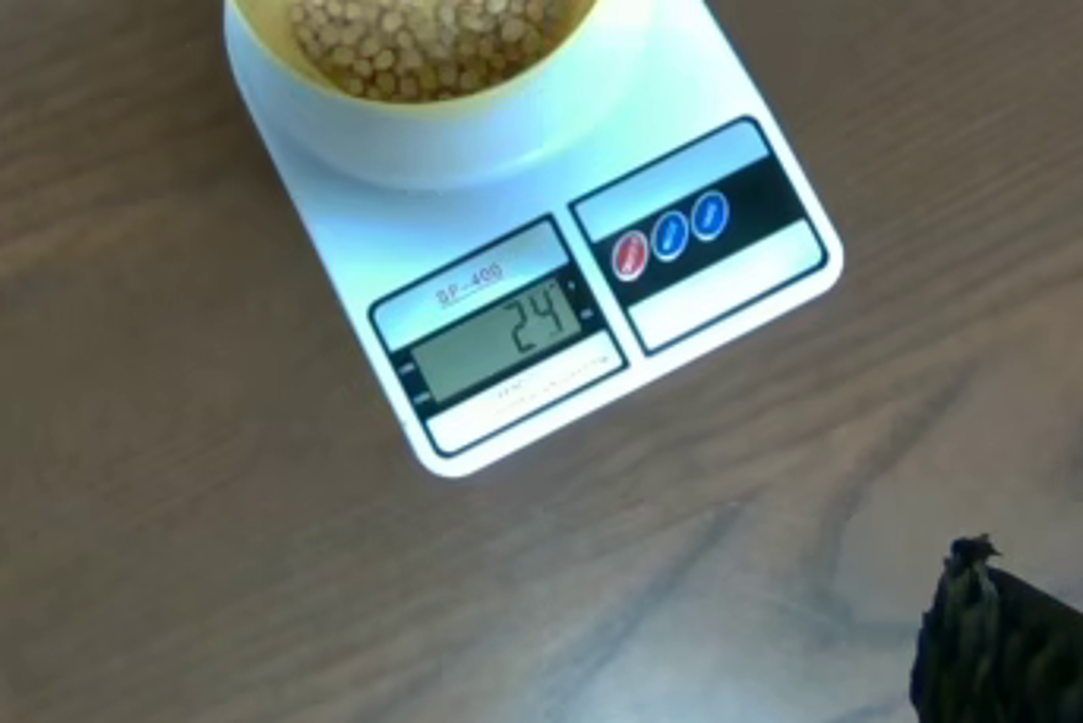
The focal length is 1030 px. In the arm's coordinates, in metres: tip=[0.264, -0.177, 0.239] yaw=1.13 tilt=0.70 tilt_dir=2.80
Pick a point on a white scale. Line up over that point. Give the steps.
White scale: pixel (538, 288)
Spot straight below the gripper: (505, 543)
Offset right in the picture: about 0.011 m
Offset up in the picture: about 0.079 m
Picture right, in the arm's axes = (cos(yaw), sin(yaw)) = (cos(1.13), sin(1.13)) = (0.427, 0.904)
Picture up, in the arm's axes = (-sin(yaw), cos(yaw)) = (-0.904, 0.427)
Move = offset right * picture right + offset up * picture up = 0.011 * (0.427, 0.904) + 0.079 * (-0.904, 0.427) = (-0.067, 0.044) m
Goal = tip + move = (0.264, -0.177) + (-0.067, 0.044) = (0.197, -0.133) m
Length of the move = sqrt((-0.067)^2 + 0.044^2) = 0.080 m
Lined up already (within 0.02 m)? 0.080 >= 0.02, so no
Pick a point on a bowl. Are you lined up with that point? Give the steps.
Bowl: pixel (424, 146)
Spot straight below the gripper: (505, 543)
Offset right in the picture: about -0.021 m
Offset up in the picture: about 0.111 m
Picture right, in the arm's axes = (cos(yaw), sin(yaw)) = (cos(1.13), sin(1.13)) = (0.427, 0.904)
Picture up, in the arm's axes = (-sin(yaw), cos(yaw)) = (-0.904, 0.427)
Move = offset right * picture right + offset up * picture up = -0.021 * (0.427, 0.904) + 0.111 * (-0.904, 0.427) = (-0.109, 0.028) m
Goal = tip + move = (0.264, -0.177) + (-0.109, 0.028) = (0.155, -0.149) m
Length of the move = sqrt((-0.109)^2 + 0.028^2) = 0.113 m
Lined up (within 0.02 m)? 0.113 >= 0.02, so no
